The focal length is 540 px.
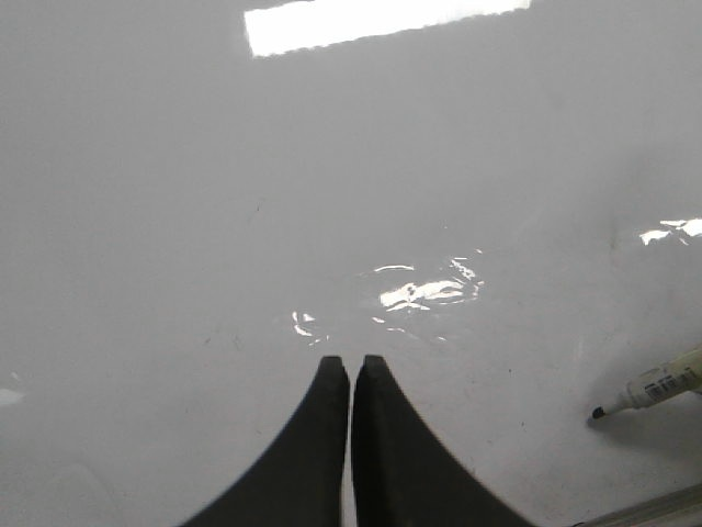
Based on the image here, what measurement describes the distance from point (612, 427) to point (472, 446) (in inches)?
3.06

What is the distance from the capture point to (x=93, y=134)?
28.6 cm

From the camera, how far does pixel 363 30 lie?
0.314 m

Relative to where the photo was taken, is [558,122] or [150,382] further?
[558,122]

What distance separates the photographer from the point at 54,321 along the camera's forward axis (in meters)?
0.268

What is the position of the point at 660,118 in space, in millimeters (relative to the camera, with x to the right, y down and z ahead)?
(185, -74, 327)

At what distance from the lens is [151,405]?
267 millimetres

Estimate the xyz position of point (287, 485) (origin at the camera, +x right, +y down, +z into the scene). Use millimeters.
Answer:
(-8, 30, 68)

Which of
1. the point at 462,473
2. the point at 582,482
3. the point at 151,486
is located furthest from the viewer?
the point at 582,482

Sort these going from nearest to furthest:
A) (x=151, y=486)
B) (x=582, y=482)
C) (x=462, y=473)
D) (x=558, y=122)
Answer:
(x=462, y=473) → (x=151, y=486) → (x=582, y=482) → (x=558, y=122)

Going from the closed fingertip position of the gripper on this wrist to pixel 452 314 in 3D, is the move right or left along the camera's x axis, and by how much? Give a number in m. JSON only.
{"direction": "right", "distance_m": 0.055}

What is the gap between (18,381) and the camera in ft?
0.859

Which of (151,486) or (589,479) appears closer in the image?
(151,486)

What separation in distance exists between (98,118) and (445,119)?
0.620 ft

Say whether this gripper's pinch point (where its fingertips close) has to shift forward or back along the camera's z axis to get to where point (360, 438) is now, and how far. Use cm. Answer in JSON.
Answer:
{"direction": "back", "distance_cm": 2.4}

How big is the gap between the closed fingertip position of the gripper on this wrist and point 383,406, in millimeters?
27

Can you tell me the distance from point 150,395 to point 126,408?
0.041 ft

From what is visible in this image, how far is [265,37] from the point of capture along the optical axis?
306mm

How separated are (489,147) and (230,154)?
146mm

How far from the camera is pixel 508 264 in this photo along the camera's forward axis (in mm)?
300

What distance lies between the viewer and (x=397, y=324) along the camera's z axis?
286 mm

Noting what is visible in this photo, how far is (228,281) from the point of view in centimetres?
28.1

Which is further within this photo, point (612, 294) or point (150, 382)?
point (612, 294)

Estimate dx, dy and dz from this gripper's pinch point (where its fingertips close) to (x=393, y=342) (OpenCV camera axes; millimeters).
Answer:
(22, 20, 168)

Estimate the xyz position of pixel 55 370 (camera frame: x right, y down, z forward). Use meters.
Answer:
(-0.143, 0.062, 0.264)

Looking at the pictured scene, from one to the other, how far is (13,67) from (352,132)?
0.595ft

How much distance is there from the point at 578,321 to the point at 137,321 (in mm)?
233
